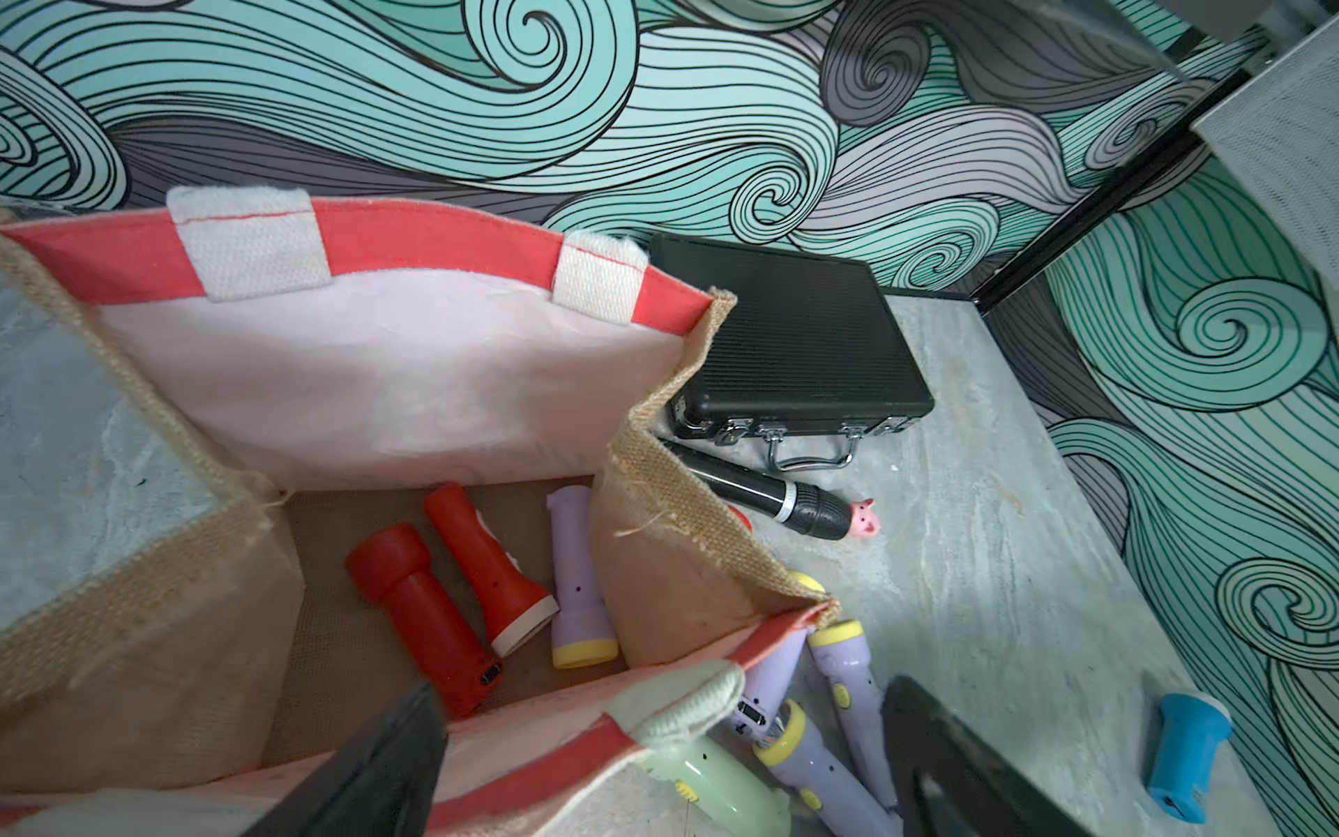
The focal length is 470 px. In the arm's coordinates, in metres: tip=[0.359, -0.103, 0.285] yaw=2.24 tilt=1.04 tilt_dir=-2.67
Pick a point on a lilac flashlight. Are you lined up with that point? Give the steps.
Lilac flashlight: pixel (583, 632)
Spot straight below the gripper: (597, 705)
Offset right in the image ≈ 0.019 m (as if seen from straight overhead; perspective puts the point's pixel left of the landing spot)
Offset up in the image ≈ 0.045 m
Image right, in the arm's axes = (cos(yaw), sin(yaw)) = (cos(2.24), sin(2.24)) = (-0.620, 0.784)
Image up, in the arm's axes = (-sin(yaw), cos(yaw)) = (-0.784, -0.620)
Move = offset right × image right + offset up × image up = 0.019 × (-0.620, 0.784) + 0.045 × (-0.784, -0.620) = (-0.047, -0.013) m
Target = tip + move = (0.359, -0.103) + (-0.047, -0.013) = (0.312, -0.116) m
Length of the move = √((-0.047)² + (-0.013)²) = 0.049 m
Lined up (within 0.02 m)? 0.049 ≥ 0.02, so no
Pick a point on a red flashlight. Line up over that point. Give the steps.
Red flashlight: pixel (388, 565)
Spot straight below the gripper: (597, 705)
Offset right in the image ≈ -0.108 m
Offset up in the image ≈ 0.078 m
Image right, in the arm's axes = (cos(yaw), sin(yaw)) = (cos(2.24), sin(2.24)) = (-0.620, 0.784)
Image up, in the arm's axes = (-sin(yaw), cos(yaw)) = (-0.784, -0.620)
Move = offset right × image right + offset up × image up = -0.108 × (-0.620, 0.784) + 0.078 × (-0.784, -0.620) = (0.006, -0.133) m
Target = tip + move = (0.359, -0.103) + (0.006, -0.133) = (0.365, -0.236) m
Length of the move = √(0.006² + (-0.133)²) = 0.133 m
Lined up already (within 0.02 m)? 0.133 ≥ 0.02, so no
